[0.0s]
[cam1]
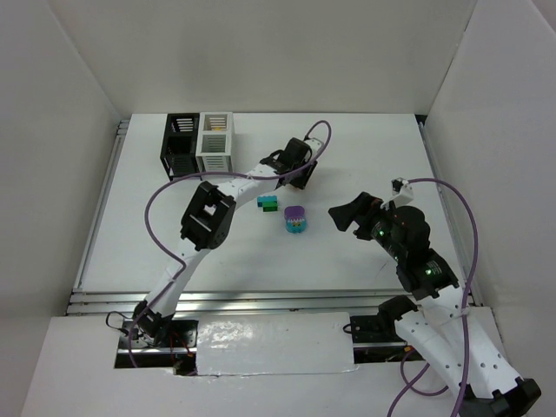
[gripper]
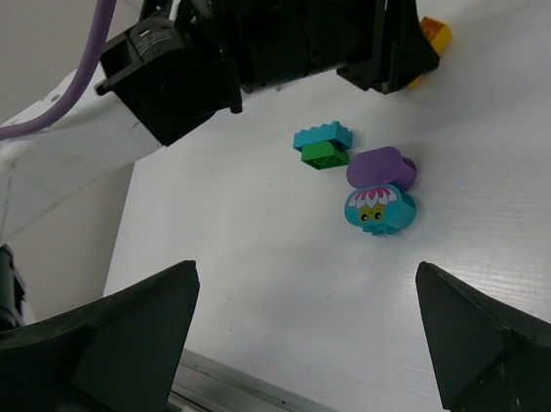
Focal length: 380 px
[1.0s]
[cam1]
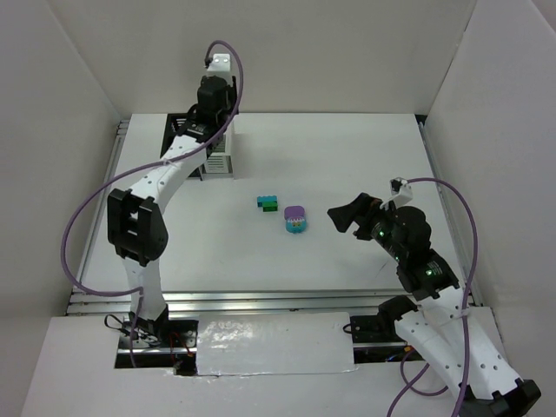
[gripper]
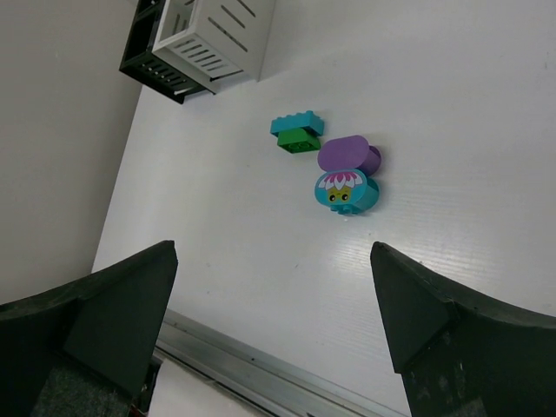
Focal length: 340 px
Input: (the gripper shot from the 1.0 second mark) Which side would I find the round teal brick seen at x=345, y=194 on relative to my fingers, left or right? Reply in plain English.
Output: For the round teal brick seen at x=345, y=194, it's right.
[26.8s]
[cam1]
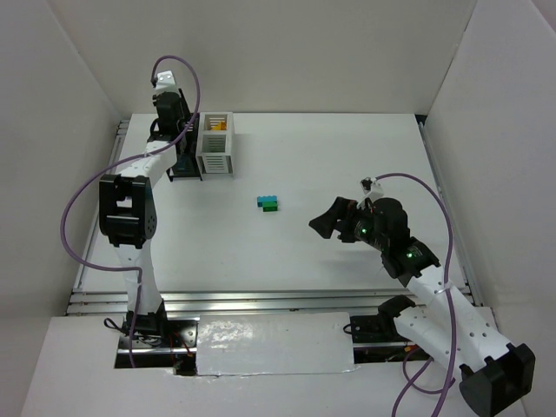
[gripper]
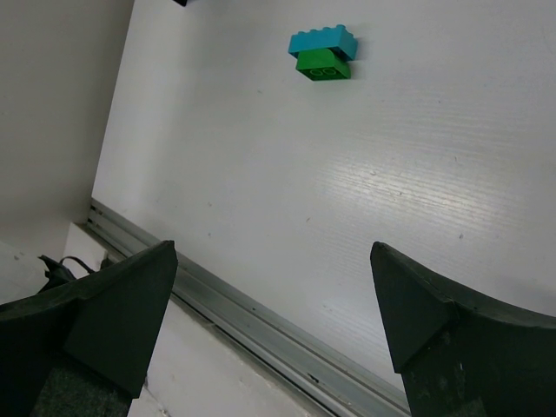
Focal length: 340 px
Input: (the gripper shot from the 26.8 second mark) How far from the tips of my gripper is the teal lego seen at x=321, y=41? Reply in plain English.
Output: Distance is 25.6 centimeters.
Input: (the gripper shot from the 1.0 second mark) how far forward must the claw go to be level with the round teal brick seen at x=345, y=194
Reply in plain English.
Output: 15.9 centimeters along the approach axis.
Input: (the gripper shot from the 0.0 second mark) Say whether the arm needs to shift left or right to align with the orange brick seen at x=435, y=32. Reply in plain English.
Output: Right!
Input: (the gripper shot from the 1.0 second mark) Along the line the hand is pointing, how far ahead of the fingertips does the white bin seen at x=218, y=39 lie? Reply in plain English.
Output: Close to 40.6 centimeters.
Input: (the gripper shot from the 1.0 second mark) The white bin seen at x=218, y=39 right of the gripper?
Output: no
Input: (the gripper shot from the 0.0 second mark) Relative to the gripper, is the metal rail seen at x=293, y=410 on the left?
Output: yes
